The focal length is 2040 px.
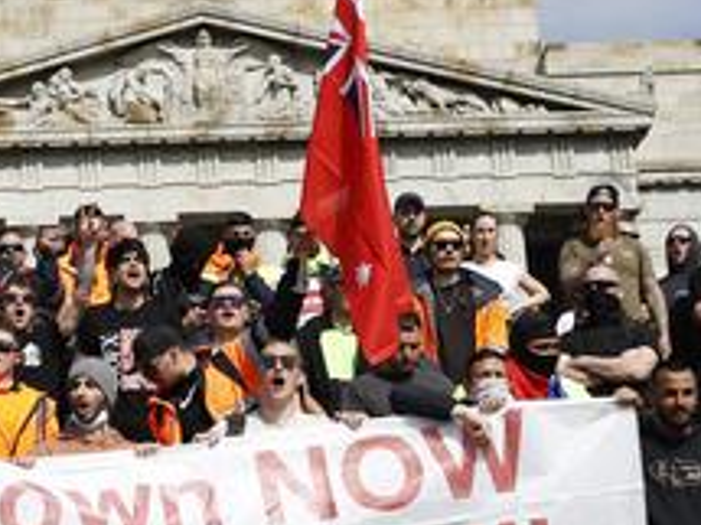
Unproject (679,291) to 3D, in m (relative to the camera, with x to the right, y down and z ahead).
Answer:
(2.09, 0.19, 13.41)

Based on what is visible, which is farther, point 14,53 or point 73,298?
point 14,53

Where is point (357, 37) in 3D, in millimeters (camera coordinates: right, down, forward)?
(28, -1059, 9658)

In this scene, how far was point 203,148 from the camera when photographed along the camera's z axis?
34.5 m

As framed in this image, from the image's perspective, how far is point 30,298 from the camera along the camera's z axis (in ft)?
34.3

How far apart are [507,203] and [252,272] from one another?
900 inches

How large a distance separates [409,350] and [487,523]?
4.81 ft

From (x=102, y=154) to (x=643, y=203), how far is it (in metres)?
10.3

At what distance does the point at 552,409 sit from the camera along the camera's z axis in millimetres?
8544

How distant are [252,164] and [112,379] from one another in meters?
25.1

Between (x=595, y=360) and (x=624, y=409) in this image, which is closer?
(x=624, y=409)

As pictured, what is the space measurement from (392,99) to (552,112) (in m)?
2.72

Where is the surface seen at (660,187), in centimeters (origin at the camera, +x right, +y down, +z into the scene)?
(570, -139, 3880)

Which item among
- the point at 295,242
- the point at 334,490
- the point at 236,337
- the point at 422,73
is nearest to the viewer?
the point at 334,490

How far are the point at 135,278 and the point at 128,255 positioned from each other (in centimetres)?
16

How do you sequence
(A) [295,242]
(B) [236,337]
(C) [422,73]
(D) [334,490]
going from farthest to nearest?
(C) [422,73]
(A) [295,242]
(B) [236,337]
(D) [334,490]

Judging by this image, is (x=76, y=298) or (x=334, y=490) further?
(x=76, y=298)

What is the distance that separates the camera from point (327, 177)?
945cm

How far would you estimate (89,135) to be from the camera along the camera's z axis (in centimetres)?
3416

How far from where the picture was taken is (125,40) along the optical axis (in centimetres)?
3473

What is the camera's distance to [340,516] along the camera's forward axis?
8246 mm

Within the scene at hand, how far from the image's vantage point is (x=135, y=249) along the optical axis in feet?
36.7

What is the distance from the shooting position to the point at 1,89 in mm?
34374
